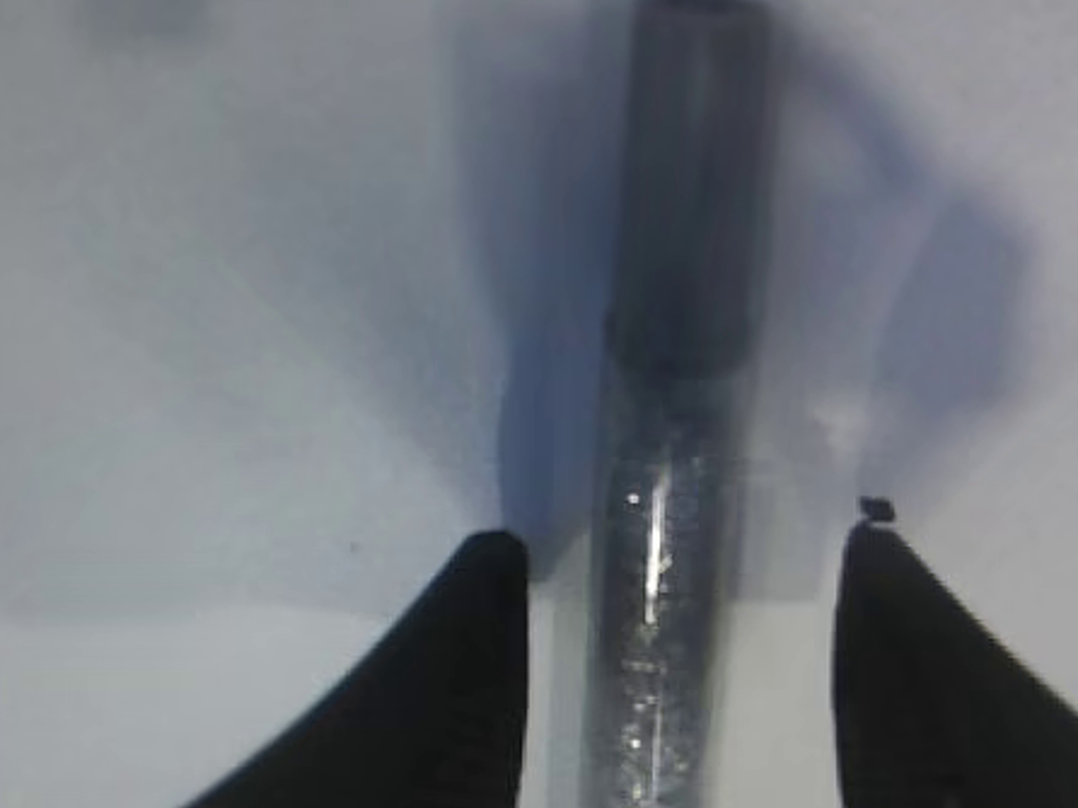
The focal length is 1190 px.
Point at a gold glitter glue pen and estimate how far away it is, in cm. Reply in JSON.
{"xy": [699, 76], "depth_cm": 9.8}
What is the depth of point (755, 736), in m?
0.139
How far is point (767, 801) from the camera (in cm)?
14.4
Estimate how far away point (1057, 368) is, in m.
0.122
